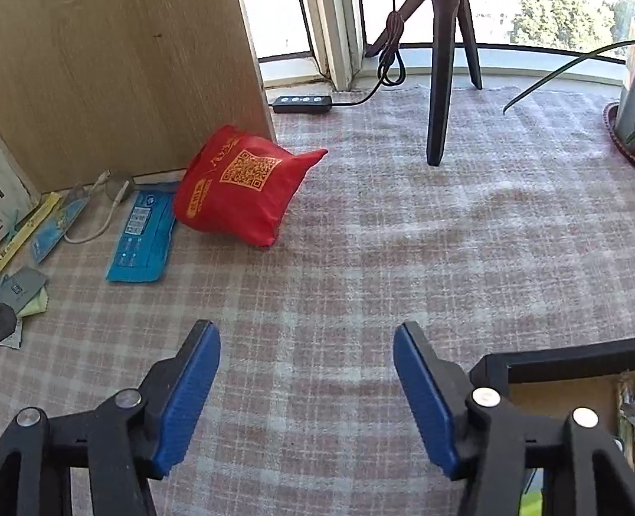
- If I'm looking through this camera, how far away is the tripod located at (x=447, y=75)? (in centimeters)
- About 27.6 cm.
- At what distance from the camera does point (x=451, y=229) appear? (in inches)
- It's about 11.2 in away.
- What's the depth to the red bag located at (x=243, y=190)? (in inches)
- Looks like 10.2 in.
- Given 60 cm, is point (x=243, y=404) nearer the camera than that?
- Yes
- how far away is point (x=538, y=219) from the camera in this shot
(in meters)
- That's 0.277 m.
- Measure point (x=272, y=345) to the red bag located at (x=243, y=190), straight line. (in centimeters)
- About 11.5 cm apart.
